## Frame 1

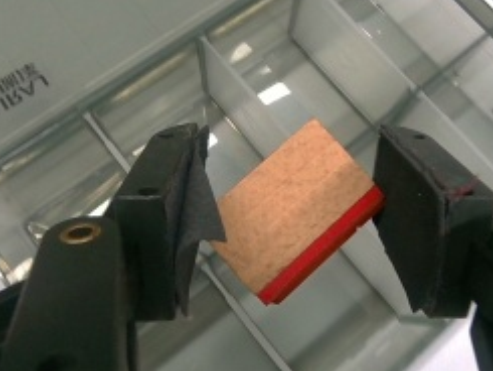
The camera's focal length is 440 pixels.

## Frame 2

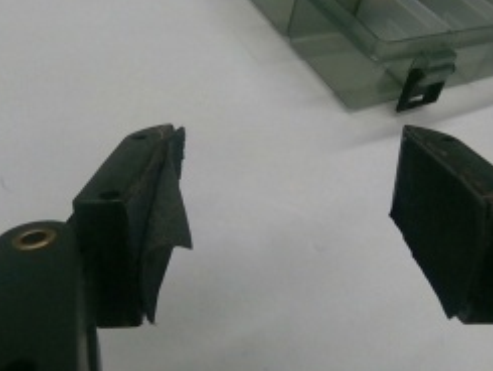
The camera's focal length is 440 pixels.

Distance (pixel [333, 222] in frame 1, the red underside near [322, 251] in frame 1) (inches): 0.2
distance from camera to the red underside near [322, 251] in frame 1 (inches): 3.4
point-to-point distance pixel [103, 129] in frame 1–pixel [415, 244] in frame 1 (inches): 4.5
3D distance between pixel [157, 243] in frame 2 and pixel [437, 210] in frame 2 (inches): 2.3
